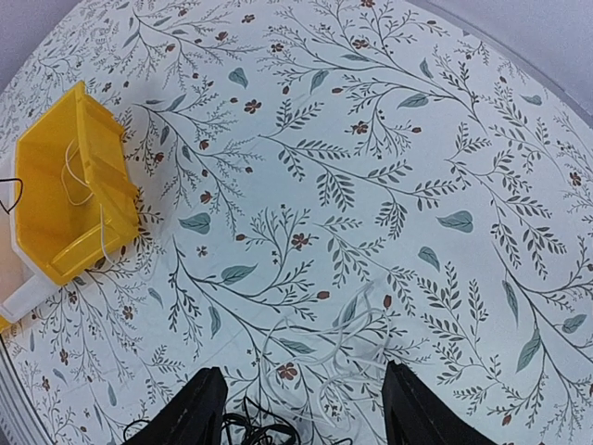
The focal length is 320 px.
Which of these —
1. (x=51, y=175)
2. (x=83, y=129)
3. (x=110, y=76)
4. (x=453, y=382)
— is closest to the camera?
(x=453, y=382)

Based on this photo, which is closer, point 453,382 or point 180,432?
point 180,432

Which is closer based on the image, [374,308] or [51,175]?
[374,308]

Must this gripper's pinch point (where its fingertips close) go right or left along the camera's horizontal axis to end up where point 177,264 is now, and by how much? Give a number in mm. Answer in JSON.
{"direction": "left", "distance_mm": 110}

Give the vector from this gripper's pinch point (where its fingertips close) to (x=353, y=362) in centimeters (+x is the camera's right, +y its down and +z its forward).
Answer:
(4.2, 5.8, 13.2)

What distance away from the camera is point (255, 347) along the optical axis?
241mm

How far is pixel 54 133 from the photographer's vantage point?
0.911 feet

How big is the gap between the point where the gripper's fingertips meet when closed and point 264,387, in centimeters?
16.4

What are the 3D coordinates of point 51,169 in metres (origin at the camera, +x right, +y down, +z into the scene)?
(-0.301, -0.063, 0.302)

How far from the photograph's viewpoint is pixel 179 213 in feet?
0.926

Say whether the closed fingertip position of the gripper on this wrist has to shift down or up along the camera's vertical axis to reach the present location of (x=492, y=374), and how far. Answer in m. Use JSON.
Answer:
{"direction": "down", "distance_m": 0.071}

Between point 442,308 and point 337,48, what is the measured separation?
269 millimetres

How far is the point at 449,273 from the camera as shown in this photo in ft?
0.747

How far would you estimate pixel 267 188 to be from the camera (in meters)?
0.272

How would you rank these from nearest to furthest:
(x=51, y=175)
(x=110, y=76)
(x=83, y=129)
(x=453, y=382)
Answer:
(x=453, y=382)
(x=83, y=129)
(x=51, y=175)
(x=110, y=76)

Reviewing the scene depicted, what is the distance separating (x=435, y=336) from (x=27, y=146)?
45.8 cm

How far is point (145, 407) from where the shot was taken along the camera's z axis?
0.243m

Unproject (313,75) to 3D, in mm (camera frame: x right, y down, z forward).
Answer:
(16, -144, 293)

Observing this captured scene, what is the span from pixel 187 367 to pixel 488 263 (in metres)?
0.270

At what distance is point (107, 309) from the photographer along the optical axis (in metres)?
0.274

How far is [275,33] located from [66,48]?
435 millimetres

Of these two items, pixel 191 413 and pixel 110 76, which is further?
pixel 110 76

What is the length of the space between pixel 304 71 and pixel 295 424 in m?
0.324

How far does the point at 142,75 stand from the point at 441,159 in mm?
362

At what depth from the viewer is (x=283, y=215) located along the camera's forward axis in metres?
0.264

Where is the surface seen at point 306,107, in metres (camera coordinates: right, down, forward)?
(0.008, -0.107, 0.285)

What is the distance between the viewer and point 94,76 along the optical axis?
36.9 centimetres
